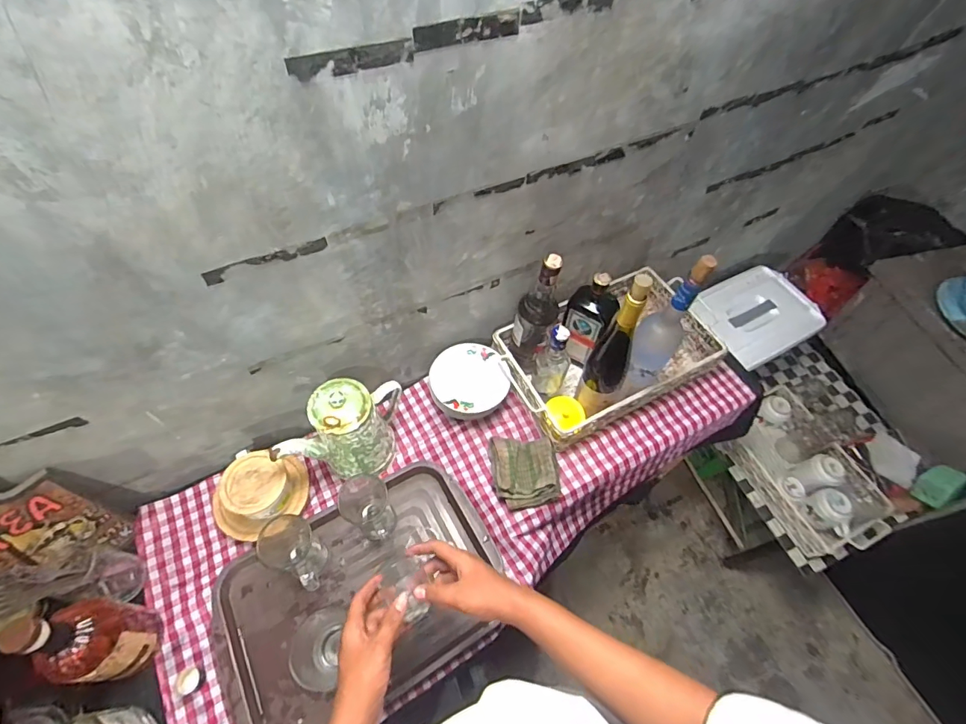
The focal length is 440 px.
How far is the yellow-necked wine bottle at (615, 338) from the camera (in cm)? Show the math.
Opposite edges: (635, 276), (601, 410)
True size ≈ 22.7 cm
Size in the image = √((635 - 601)² + (410 - 276)²) = 138 px
Distance = focal length · true size / size in the image = 440 · 22.7 / 138 = 72.4 cm
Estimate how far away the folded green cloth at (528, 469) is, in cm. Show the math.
Opposite edges: (516, 439), (516, 511)
True size ≈ 12.8 cm
Size in the image = 511 - 439 = 72 px
Distance = focal length · true size / size in the image = 440 · 12.8 / 72 = 78.2 cm
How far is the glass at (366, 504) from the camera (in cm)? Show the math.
Opposite edges: (371, 475), (371, 541)
True size ≈ 11.2 cm
Size in the image = 541 - 475 = 66 px
Distance = focal length · true size / size in the image = 440 · 11.2 / 66 = 74.7 cm
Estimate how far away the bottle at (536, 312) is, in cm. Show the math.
Opposite edges: (562, 262), (511, 352)
True size ≈ 18.8 cm
Size in the image = √((562 - 511)² + (352 - 262)²) = 103 px
Distance = focal length · true size / size in the image = 440 · 18.8 / 103 = 80.3 cm
